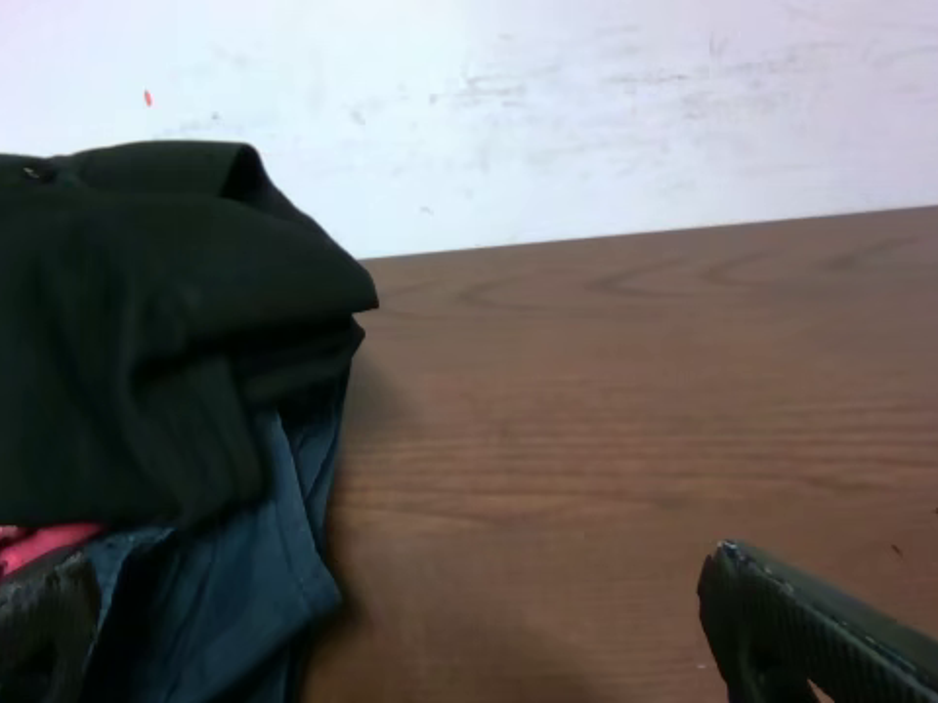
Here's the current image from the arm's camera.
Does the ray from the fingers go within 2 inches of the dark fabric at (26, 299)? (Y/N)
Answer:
N
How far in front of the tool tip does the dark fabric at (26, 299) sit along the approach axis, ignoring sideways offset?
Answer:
Around 4.6 inches forward.
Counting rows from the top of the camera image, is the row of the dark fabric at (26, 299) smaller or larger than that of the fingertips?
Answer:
The row number is smaller for the dark fabric at (26, 299).
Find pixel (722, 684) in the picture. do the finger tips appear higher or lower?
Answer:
In the picture, the finger tips appear higher than pixel (722, 684).
